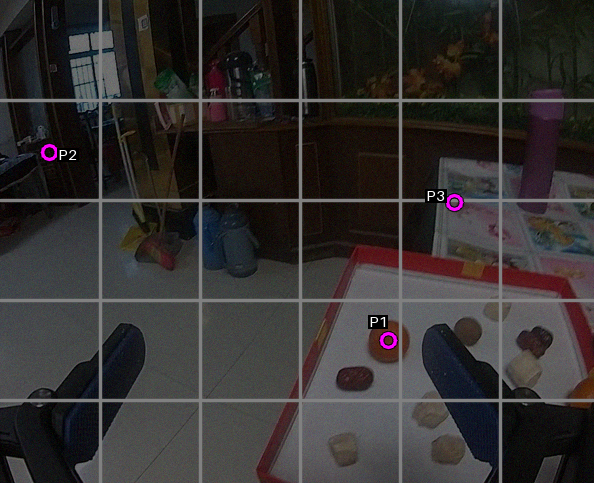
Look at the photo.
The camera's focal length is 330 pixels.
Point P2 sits 277 cm from the camera.
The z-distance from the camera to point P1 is 24 cm.
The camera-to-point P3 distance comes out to 52 cm.
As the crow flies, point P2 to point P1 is 387 cm.
